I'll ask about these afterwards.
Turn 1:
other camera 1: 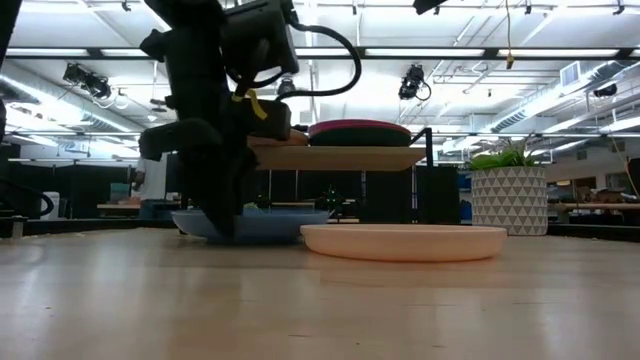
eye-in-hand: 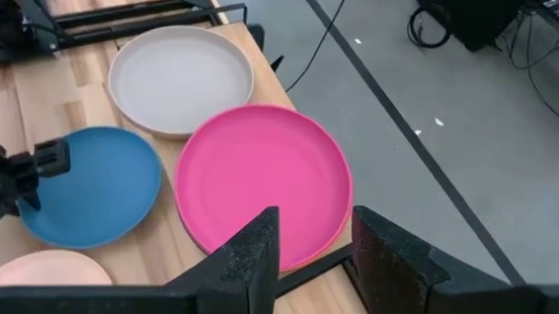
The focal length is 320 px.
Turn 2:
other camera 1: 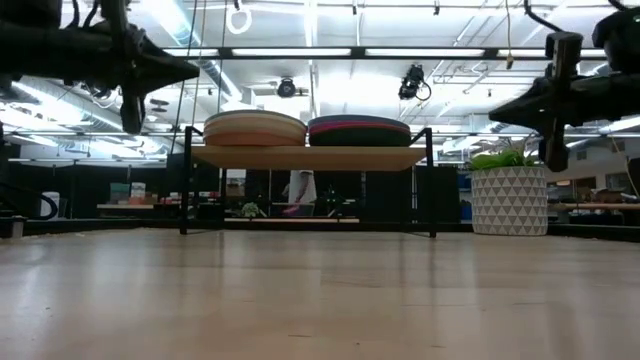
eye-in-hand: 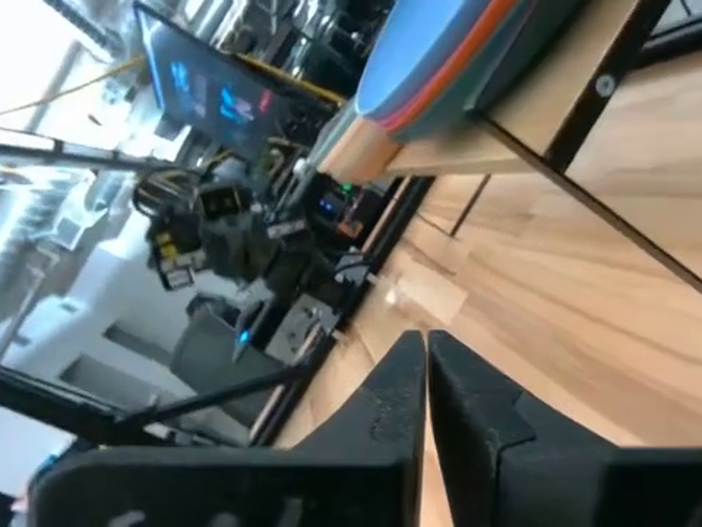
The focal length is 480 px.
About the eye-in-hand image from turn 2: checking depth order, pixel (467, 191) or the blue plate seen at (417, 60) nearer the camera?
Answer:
The blue plate seen at (417, 60) sits closer.
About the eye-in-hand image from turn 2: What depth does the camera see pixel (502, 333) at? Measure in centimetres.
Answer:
It's about 40.1 cm away.
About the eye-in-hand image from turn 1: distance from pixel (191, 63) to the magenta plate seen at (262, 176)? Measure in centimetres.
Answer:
About 22.4 cm.
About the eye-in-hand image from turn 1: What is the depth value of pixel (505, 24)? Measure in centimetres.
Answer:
208.3 cm or so.
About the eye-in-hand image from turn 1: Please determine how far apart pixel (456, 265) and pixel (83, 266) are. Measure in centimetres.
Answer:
It comes to 52.4 cm.
